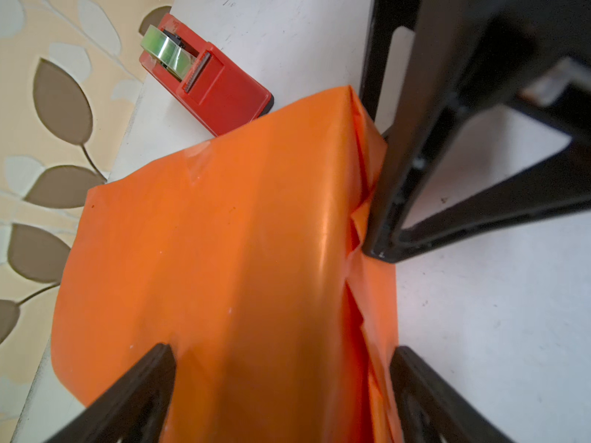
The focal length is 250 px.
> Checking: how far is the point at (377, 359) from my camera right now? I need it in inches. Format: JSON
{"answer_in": 3.4}
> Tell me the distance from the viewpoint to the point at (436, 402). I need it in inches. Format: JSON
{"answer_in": 2.7}
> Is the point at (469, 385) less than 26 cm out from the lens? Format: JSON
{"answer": true}
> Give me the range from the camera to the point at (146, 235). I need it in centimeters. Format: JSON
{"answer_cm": 13.3}
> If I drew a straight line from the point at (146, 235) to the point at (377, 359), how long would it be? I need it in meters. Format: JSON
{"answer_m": 0.126}
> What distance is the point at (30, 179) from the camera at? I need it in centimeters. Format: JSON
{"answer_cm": 35.0}
